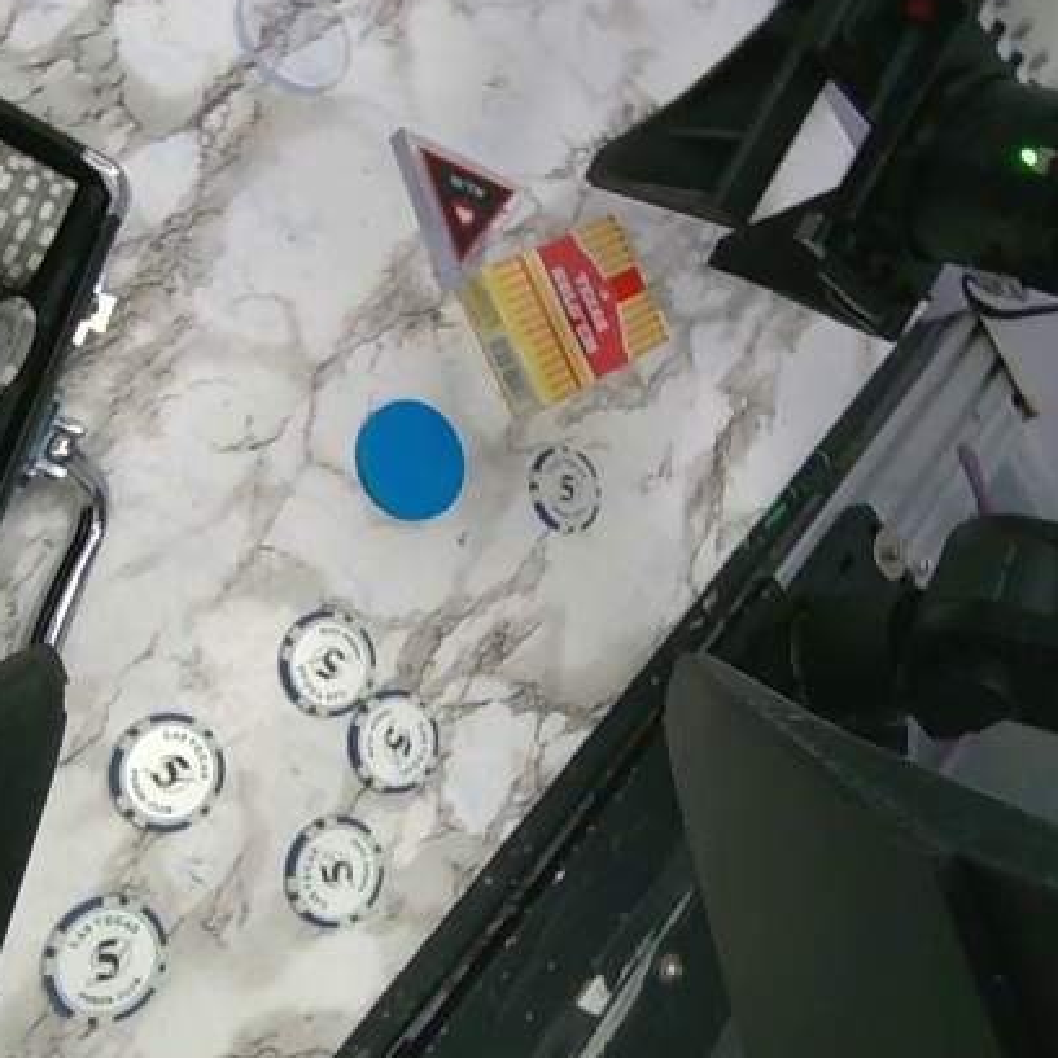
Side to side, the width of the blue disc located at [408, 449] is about 0.05 meters.
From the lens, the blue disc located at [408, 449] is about 0.42 meters away.
